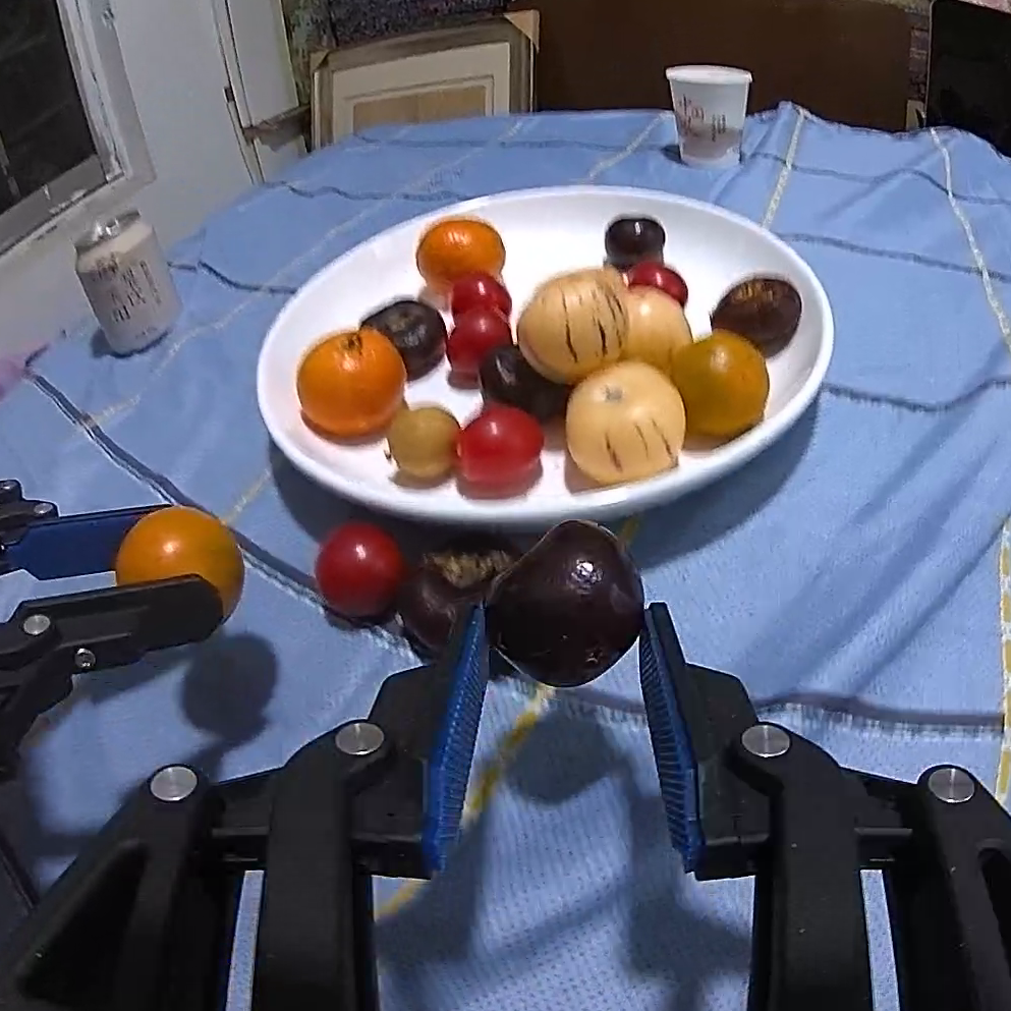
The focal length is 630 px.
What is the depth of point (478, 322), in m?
0.261
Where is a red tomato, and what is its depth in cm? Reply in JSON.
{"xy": [359, 571], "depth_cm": 18.7}
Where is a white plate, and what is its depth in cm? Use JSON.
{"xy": [552, 231], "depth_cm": 35.7}
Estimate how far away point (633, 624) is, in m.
0.119
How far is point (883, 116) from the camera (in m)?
1.050
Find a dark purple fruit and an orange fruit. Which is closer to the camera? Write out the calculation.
Dark purple fruit: pixel (563, 613), depth ~ 11.4 cm
Orange fruit: pixel (348, 379), depth ~ 23.4 cm
Compare the depths: 11.4 < 23.4
Closer: dark purple fruit
